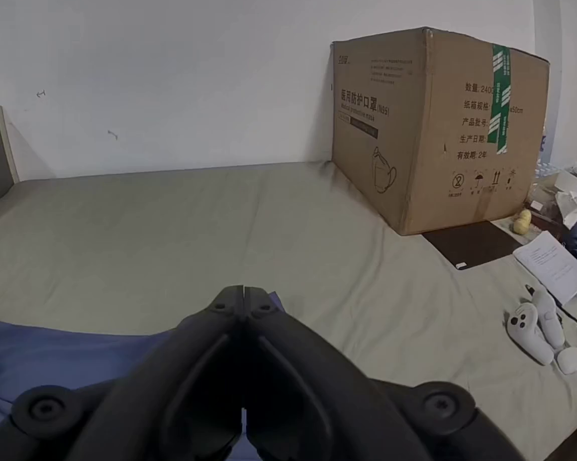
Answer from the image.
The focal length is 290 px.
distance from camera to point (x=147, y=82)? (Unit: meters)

0.900 m

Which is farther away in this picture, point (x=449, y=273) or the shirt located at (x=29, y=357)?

Point (x=449, y=273)

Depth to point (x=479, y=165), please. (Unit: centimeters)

65.1 cm

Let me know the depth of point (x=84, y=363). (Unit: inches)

13.7 in

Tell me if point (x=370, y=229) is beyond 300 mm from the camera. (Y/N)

Y

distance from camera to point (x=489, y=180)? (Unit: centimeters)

68.4 cm

